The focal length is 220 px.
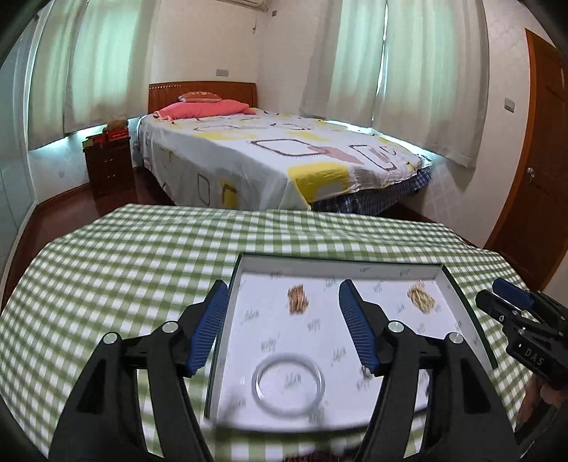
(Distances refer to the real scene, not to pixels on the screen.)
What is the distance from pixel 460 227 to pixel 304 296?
5.597 feet

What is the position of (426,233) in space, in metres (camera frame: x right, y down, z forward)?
(0.372, 0.011, 0.485)

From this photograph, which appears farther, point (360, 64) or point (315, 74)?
point (315, 74)

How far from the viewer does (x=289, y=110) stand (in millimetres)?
2183

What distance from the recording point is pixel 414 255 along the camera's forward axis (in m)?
0.353

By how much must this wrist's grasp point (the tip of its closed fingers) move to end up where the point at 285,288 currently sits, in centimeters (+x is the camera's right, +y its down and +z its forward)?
(0.1, 4.2, 14.6)

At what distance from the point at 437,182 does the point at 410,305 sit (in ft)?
5.051

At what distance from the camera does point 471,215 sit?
3.943ft

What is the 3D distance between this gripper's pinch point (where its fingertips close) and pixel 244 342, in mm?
121

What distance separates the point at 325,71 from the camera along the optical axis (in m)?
1.586

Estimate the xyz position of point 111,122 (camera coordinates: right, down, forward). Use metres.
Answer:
(-1.516, -0.937, 1.293)

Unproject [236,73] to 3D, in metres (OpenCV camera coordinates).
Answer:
(-0.586, -1.912, 2.144)

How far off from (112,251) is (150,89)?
2.144 m

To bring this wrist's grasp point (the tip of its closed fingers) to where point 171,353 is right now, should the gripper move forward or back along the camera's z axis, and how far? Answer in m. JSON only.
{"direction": "back", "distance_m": 0.072}

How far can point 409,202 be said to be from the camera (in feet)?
5.143

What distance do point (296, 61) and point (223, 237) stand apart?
2.375 meters

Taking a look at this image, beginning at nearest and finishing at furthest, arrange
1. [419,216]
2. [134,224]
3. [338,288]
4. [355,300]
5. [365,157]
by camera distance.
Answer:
[355,300] < [338,288] < [134,224] < [365,157] < [419,216]

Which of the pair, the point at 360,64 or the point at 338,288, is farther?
the point at 360,64

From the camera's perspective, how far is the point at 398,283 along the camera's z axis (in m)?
0.299

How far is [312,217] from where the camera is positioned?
462 millimetres

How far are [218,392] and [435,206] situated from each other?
1807 mm

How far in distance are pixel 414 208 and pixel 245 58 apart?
2.553m

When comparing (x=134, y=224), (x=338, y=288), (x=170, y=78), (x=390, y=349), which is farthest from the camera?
(x=170, y=78)

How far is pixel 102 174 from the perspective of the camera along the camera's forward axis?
1361mm

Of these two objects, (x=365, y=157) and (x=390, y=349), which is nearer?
(x=390, y=349)

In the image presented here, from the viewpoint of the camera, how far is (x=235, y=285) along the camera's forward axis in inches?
9.90

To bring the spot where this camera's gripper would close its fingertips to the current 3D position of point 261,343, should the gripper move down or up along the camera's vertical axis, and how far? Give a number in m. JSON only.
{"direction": "down", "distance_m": 0.086}
